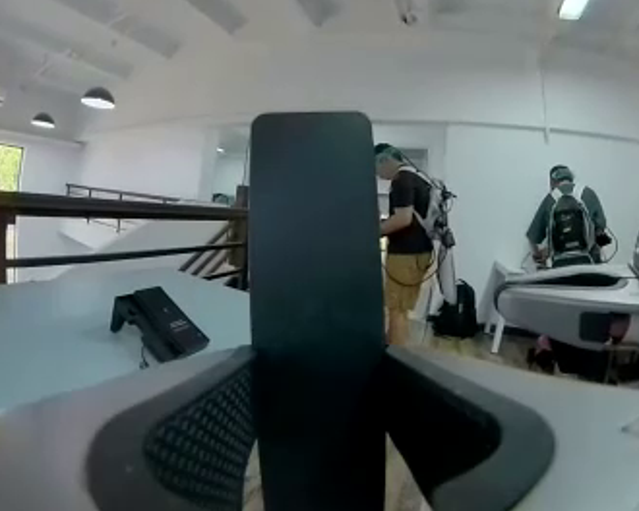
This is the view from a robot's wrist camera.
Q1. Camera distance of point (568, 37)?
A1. 6 feet

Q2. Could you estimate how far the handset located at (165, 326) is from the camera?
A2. 2 feet

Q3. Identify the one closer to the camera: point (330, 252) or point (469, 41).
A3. Point (330, 252)

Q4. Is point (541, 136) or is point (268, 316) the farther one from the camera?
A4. Point (541, 136)

